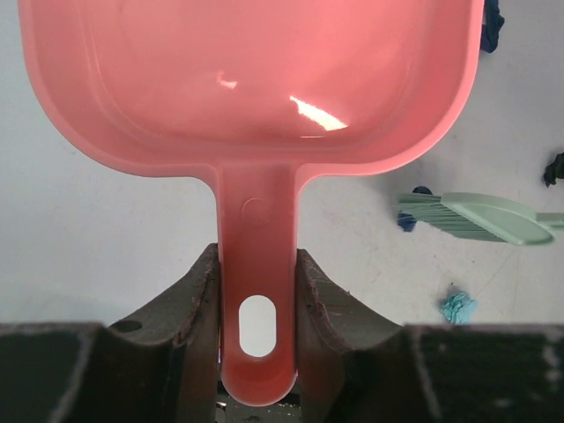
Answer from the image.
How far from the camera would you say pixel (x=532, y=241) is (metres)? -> 0.340 m
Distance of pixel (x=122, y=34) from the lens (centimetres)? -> 13.4 cm
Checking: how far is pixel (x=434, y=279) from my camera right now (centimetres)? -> 45.4 cm
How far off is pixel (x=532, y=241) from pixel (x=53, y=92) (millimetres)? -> 374 mm
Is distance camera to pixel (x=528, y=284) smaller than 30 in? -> Yes
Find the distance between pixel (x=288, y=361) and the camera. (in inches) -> 4.9 in
